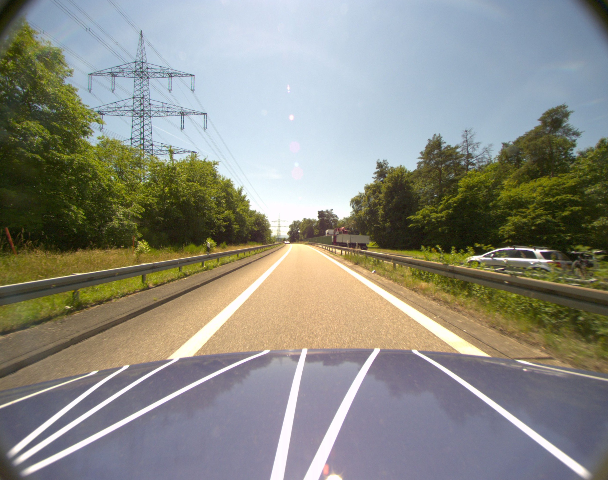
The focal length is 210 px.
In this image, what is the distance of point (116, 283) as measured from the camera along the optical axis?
208 inches

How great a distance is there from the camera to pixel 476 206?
2972 centimetres

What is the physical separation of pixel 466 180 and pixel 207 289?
1241 inches

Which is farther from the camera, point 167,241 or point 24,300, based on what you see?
point 167,241

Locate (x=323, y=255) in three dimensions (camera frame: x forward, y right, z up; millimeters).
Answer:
(20512, 1760, -1232)

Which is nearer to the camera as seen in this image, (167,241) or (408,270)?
(408,270)

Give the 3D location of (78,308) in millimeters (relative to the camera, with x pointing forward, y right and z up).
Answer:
(4487, -4773, -1393)

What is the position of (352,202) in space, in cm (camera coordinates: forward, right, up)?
(4802, 1055, 894)

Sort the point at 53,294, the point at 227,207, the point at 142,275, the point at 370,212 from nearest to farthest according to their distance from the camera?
the point at 53,294 < the point at 142,275 < the point at 227,207 < the point at 370,212

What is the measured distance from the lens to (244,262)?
597 inches

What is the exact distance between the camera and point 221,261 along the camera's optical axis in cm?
1438

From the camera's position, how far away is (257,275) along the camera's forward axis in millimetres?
10089

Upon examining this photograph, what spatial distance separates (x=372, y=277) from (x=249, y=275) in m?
5.58

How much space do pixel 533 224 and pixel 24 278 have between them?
34.8 m

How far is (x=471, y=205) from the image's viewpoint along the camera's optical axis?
28164 mm

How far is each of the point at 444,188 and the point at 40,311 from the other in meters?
44.6

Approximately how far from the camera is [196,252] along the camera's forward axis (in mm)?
17572

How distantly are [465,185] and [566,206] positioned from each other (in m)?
9.11

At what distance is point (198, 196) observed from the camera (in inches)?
907

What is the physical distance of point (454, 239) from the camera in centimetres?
2936

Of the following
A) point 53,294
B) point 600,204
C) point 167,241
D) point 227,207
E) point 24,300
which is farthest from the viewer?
point 227,207

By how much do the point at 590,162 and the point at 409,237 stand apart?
726 inches

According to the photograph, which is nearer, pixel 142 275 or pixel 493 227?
pixel 142 275
